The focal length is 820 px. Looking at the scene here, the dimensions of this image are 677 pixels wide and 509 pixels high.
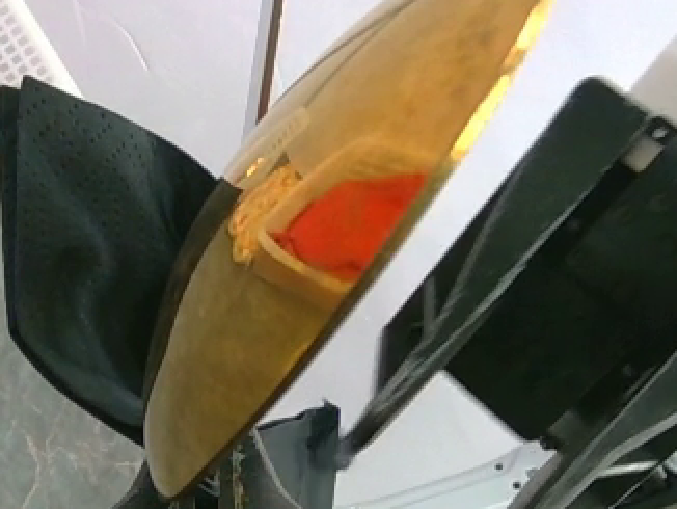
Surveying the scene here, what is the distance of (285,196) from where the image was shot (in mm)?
98

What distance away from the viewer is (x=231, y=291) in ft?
0.325

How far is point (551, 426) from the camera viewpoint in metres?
0.265

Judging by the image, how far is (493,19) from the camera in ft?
0.289

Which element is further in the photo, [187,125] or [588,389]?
[187,125]

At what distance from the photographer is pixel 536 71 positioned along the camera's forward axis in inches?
30.88

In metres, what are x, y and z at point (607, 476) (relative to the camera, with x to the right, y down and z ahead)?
(0.080, 0.067, 0.251)

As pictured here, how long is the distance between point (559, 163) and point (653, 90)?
47 millimetres

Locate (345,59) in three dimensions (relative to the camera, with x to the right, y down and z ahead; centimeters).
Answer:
(0.1, -2.4, 10.6)

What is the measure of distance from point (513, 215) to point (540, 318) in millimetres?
43

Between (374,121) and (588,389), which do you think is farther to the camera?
(588,389)

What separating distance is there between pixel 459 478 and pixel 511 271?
0.396m

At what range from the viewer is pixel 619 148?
238mm

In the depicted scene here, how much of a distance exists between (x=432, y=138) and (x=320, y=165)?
0.051 feet

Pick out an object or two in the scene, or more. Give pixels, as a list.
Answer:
- long drooping strip [88, 244]

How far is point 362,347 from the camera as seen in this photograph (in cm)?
86.3

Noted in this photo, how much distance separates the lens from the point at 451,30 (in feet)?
0.299

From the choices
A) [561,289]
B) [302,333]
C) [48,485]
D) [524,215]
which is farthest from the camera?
[48,485]
